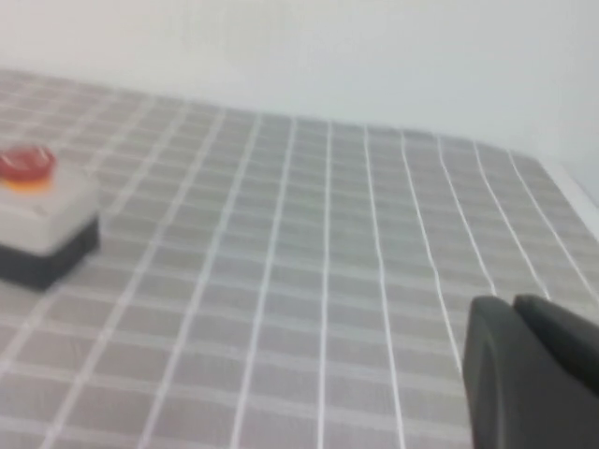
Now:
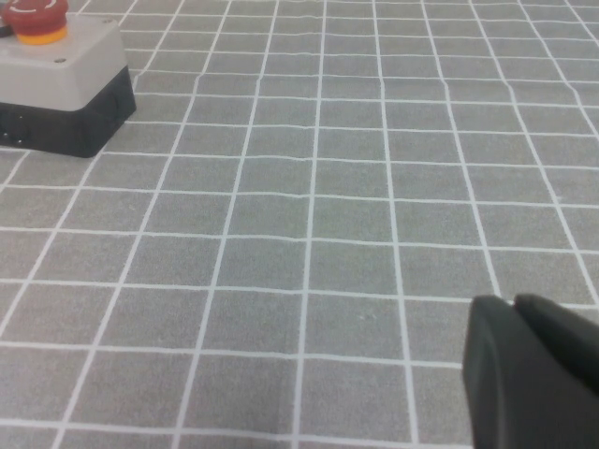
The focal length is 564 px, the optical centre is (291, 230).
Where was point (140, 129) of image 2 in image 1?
[100, 270]
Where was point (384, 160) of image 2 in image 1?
[319, 331]
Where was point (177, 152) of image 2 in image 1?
[131, 298]
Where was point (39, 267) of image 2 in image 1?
out of view
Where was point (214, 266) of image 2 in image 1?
[148, 423]
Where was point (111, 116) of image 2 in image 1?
[75, 256]
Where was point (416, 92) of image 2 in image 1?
[356, 267]
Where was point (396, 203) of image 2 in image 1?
[325, 376]
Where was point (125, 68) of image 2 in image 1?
[96, 214]
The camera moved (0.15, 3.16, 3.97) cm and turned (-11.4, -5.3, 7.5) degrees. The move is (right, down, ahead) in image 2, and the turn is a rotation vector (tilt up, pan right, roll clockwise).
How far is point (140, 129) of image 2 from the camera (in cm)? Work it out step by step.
Match in image 1: (100, 270)
Lens distortion: small
Without the rotation = (100, 270) rotated by (11.4, 5.3, -7.5) degrees = (156, 179)
Shift in y = 179 - 129 = 50 px
Pixels from centre = 179 - 230 = -51 px
Depth = (focal length * move down - pixels from centre * move ahead) / shift = (564 * 3.16 - (-51) * 3.97) / 50 = (1782.24 - (-202.47)) / 50 = 1984.71 / 50 = 39.7 cm
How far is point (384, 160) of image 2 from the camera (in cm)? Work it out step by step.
Match in image 1: (319, 331)
Lens distortion: small
Without the rotation = (319, 331) rotated by (11.4, 5.3, -7.5) degrees = (377, 210)
Shift in y = 210 - 160 = 50 px
Pixels from centre = 210 - 230 = -20 px
Depth = (focal length * move down - pixels from centre * move ahead) / shift = (564 * 3.16 - (-20) * 3.97) / 50 = (1782.24 - (-79.4)) / 50 = 1861.64 / 50 = 37.2 cm
